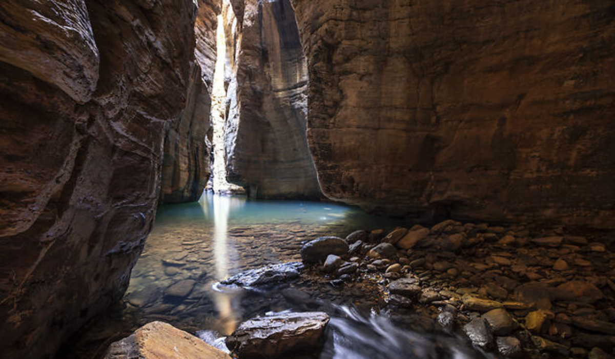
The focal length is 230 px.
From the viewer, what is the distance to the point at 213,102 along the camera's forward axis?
1607 inches

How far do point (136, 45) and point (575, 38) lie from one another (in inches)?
234

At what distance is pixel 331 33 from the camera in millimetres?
5297

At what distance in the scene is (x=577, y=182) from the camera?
11.7 ft

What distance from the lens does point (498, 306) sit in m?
2.45

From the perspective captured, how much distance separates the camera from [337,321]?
2582mm

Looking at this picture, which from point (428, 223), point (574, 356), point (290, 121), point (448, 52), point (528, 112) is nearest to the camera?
point (574, 356)

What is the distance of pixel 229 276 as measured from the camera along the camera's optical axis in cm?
383

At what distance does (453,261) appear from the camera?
11.5 ft

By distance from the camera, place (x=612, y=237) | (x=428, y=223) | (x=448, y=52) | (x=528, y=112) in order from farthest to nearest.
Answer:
(x=428, y=223) → (x=448, y=52) → (x=528, y=112) → (x=612, y=237)

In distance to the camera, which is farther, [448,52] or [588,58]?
[448,52]

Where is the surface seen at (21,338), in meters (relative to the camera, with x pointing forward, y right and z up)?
(1.50, -1.88, -1.04)

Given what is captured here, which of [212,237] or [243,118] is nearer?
[212,237]

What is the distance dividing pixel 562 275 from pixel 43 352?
5209mm

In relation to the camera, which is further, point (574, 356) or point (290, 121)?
point (290, 121)

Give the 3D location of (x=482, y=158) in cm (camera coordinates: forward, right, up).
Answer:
(443, 339, 40)

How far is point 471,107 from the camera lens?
4.49 metres

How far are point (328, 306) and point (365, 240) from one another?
7.39ft

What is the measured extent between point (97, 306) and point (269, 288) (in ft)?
6.32

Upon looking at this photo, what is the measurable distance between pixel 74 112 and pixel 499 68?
234 inches

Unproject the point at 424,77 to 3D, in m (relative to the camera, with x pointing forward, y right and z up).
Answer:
(4.90, 2.51, 2.19)

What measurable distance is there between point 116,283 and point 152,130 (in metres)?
1.87

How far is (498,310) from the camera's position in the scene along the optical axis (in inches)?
92.1
